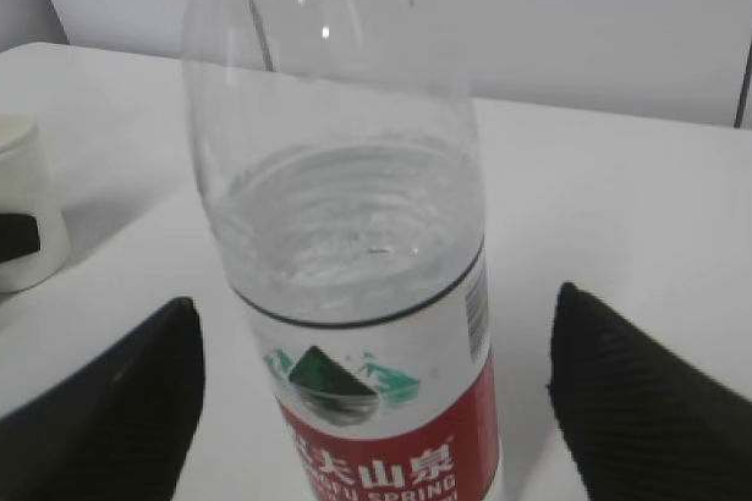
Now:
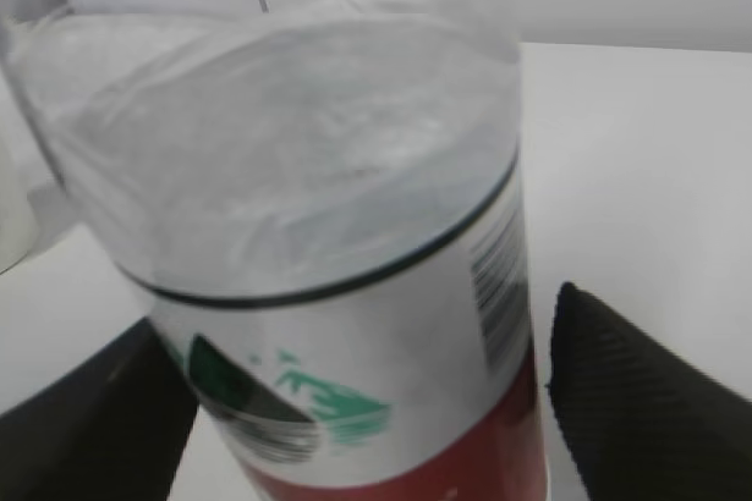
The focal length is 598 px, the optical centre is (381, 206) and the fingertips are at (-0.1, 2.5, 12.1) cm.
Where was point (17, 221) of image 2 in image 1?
[55, 237]
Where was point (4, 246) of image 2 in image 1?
[44, 259]
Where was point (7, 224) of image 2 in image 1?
[48, 239]
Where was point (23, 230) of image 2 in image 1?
[59, 245]
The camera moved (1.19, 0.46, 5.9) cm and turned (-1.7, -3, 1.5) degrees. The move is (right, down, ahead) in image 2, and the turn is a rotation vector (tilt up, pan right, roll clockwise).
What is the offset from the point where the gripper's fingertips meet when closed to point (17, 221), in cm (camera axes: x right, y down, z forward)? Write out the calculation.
Same point in image 1: (55, 237)
Lens distortion: small
Corrected for the turn = (55, 237) rotated by (1.7, 3, -1.5) degrees = (96, 227)
Shift in x = 96 - 17 = 79 px
Pixels from centre = 96 - 381 = -285 px
Depth = (focal length * move right - pixels from centre * move ahead) / shift = (598 * 1.19 - (-285) * 5.9) / 79 = (711.62 - (-1681.5)) / 79 = 2393.12 / 79 = 30.3 cm
Right of the camera: about -18.2 cm
Down from the camera: about 0.8 cm
Offset = (right, down, depth) - fingertips = (-18.2, 0.8, 30.3) - (-0.1, 2.5, 12.1) = (-18.1, -1.7, 18.2) cm
If I closed now, would that point be between the fingertips? no
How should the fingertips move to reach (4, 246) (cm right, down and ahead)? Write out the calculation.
Same point in image 1: (44, 259)
Lens distortion: small
Corrected for the turn = (44, 259) rotated by (1.7, 3, -1.5) degrees = (86, 248)
Shift in x = 86 - 4 = 82 px
Pixels from centre = 86 - 381 = -295 px
Depth = (focal length * move right - pixels from centre * move ahead) / shift = (598 * 1.19 - (-295) * 5.9) / 82 = (711.62 - (-1740.5)) / 82 = 2452.12 / 82 = 29.9 cm
Right of the camera = (x - centre x) * depth / focal length = (4 - 381) * 29.9 / 598 = -18.8 cm
Down from the camera = (y - centre y) * depth / focal length = (246 - 206) * 29.9 / 598 = 2.0 cm
Offset = (right, down, depth) - fingertips = (-18.8, 2.0, 29.9) - (-0.1, 2.5, 12.1) = (-18.7, -0.5, 17.8) cm
If I closed now, would that point be between the fingertips? no
